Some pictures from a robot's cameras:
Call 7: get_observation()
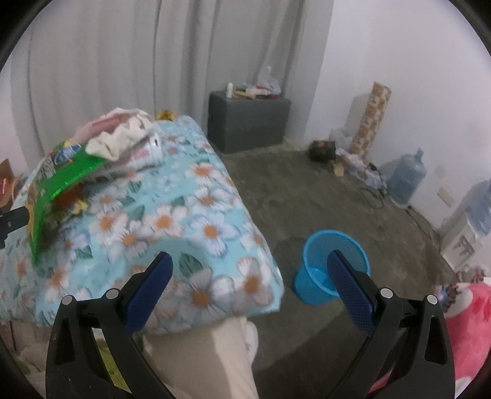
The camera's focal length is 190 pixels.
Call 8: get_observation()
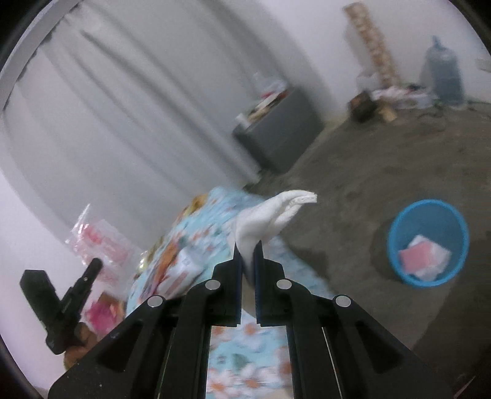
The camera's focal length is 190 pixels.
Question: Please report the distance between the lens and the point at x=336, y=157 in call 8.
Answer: Roughly 38.6 inches

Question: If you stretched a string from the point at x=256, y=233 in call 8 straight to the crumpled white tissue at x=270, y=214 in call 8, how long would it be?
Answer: Roughly 0.5 inches

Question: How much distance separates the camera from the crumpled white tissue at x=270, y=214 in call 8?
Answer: Roughly 4.4 inches

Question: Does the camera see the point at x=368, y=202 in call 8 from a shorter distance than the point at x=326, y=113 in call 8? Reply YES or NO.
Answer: YES

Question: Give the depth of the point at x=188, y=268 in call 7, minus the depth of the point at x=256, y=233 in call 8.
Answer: 3.1 inches

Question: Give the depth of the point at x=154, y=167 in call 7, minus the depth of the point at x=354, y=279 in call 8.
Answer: -9.5 inches

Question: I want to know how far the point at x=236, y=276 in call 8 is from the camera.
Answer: Roughly 3.3 inches

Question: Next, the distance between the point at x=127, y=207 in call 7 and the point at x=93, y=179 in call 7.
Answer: Roughly 4.5 inches

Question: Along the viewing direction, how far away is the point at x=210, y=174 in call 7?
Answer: Roughly 11.9 inches

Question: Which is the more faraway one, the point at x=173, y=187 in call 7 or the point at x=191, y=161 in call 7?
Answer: The point at x=191, y=161 in call 7

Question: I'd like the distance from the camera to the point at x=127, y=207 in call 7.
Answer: Roughly 8.9 inches

